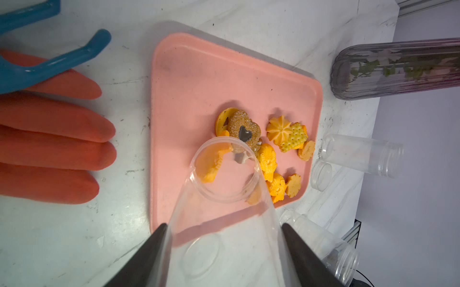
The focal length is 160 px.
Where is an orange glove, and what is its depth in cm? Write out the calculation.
Pixel: (55, 136)
Opposite edges: (58, 75), (58, 202)
Apparent size = 202 - 75 = 127 px
Actual size ≈ 9.0 cm
Distance from the camera = focal length · actual size / apparent size = 160 · 9.0 / 127 = 11.3 cm
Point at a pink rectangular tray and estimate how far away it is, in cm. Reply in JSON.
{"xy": [206, 79], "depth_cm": 18.8}
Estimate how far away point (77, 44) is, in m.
0.13
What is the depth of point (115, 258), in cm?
17.2
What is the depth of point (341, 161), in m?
0.35
